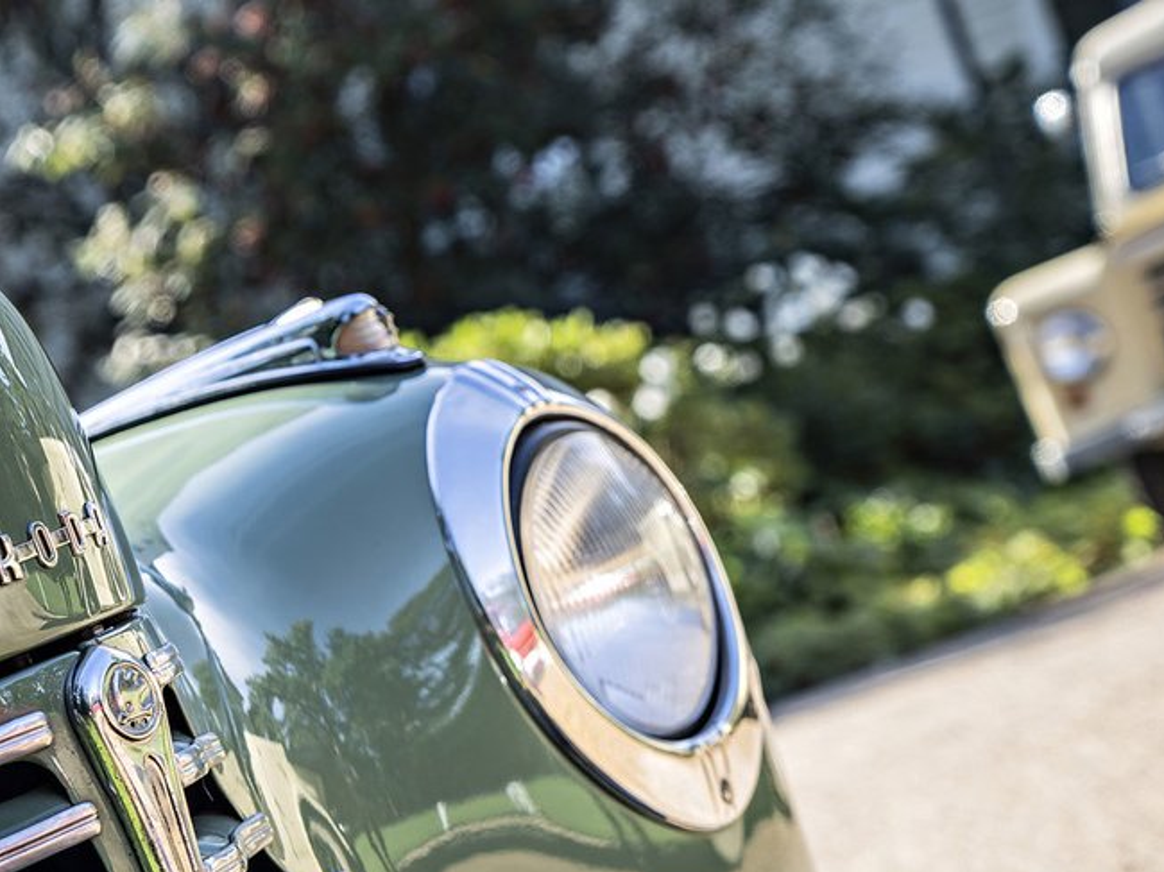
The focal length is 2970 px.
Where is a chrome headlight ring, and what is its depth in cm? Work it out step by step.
Position in the image: (520, 632)
Edges: (445, 384), (724, 824)
Span in pixels = sqrt((724 - 445)^2 + (824 - 384)^2) = 521 px
Physical span: about 26.6 cm
Depth = focal length * physical span / span in pixels = 2970 * 26.6 / 521 = 151.6 cm
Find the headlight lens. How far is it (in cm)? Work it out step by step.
Position in the image: (618, 582)
Edges: (557, 436), (679, 736)
Span in pixels = sqrt((679 - 557)^2 + (736 - 436)^2) = 324 px
Physical span: about 16.9 cm
Depth = focal length * physical span / span in pixels = 2970 * 16.9 / 324 = 154.9 cm
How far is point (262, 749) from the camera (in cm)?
140.5
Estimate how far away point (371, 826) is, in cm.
141.5
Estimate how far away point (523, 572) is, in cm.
150.1
